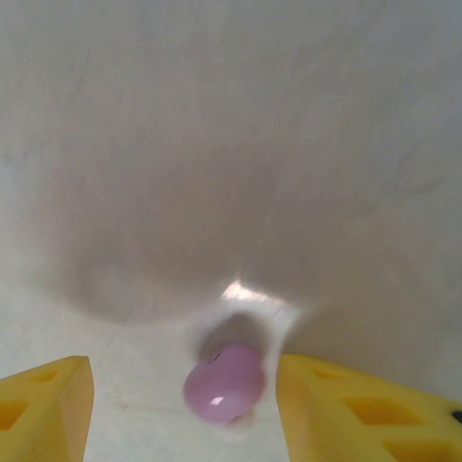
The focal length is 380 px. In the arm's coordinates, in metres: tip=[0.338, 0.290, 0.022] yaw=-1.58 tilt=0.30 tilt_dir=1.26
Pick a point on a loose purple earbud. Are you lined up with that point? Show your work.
Loose purple earbud: at (225, 382)
Spot straight below the gripper: (185, 369)
Gap right in the picture ≈ 0.010 m
Gap up in the picture ≈ 0.002 m
Picture right, in the arm's axes = (cos(yaw), sin(yaw)) = (cos(-1.58), sin(-1.58)) = (-0.009, -1.000)
Picture up, in the arm's axes = (-sin(yaw), cos(yaw)) = (1.000, -0.009)
Move = gap right × picture right + gap up × picture up = 0.010 × (-0.009, -1.000) + 0.002 × (1.000, -0.009) = (0.002, -0.010) m
Goal = tip + move = (0.338, 0.290) + (0.002, -0.010) = (0.340, 0.280) m
Length of the move = √(0.002² + (-0.010)²) = 0.010 m
Lined up (within 0.02 m)? 0.010 < 0.02, so yes
